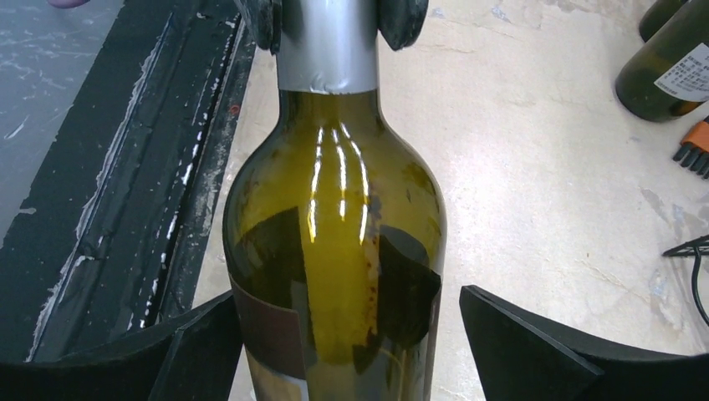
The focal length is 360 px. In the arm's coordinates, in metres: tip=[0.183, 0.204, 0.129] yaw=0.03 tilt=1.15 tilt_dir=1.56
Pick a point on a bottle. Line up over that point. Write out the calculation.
Bottle: at (335, 212)
Where the gripper would land: (355, 294)
Gap right in the image: about -0.009 m
Gap up in the image: about 0.009 m
Image right, in the arm's axes = (cos(yaw), sin(yaw)) = (cos(0.03), sin(0.03)) = (1.000, 0.030)
Image up, in the arm's axes = (-sin(yaw), cos(yaw)) = (-0.030, 1.000)
Move = gap right * image right + gap up * image up = -0.009 * (1.000, 0.030) + 0.009 * (-0.030, 1.000) = (-0.009, 0.009) m
Target = tip + move = (0.183, 0.204) + (-0.009, 0.009) = (0.174, 0.213) m
Length of the move = sqrt((-0.009)^2 + 0.009^2) = 0.013 m
Lined up already (within 0.02 m)? 0.013 < 0.02, so yes
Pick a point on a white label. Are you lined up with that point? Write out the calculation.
White label: at (683, 83)
Where the gripper would land: (355, 294)
Gap right in the image: about 0.287 m
Gap up in the image: about 0.188 m
Image right, in the arm's axes = (cos(yaw), sin(yaw)) = (cos(0.03), sin(0.03)) = (1.000, 0.030)
Image up, in the arm's axes = (-sin(yaw), cos(yaw)) = (-0.030, 1.000)
Move = gap right * image right + gap up * image up = 0.287 * (1.000, 0.030) + 0.188 * (-0.030, 1.000) = (0.281, 0.197) m
Target = tip + move = (0.183, 0.204) + (0.281, 0.197) = (0.464, 0.401) m
Length of the move = sqrt(0.281^2 + 0.197^2) = 0.343 m
Lined up (within 0.02 m)? 0.343 >= 0.02, so no
